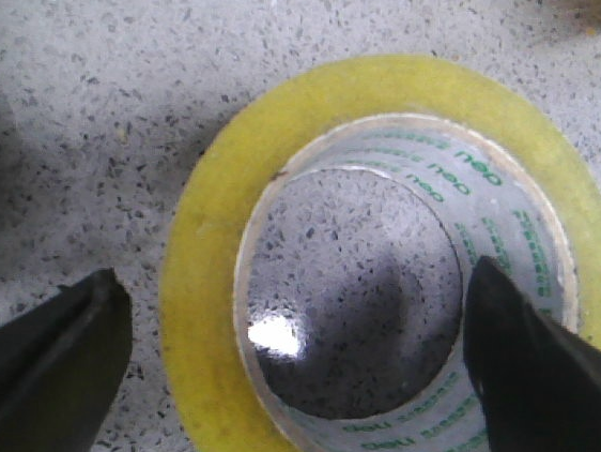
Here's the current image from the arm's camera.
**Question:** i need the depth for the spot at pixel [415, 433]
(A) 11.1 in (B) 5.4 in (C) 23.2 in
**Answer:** B

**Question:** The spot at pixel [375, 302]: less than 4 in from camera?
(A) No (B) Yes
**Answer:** A

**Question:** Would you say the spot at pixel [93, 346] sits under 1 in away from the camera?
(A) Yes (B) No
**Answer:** B

